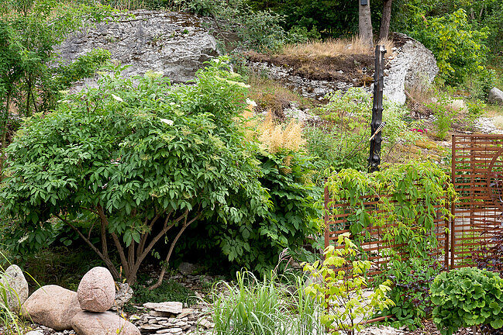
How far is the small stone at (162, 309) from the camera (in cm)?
564.1
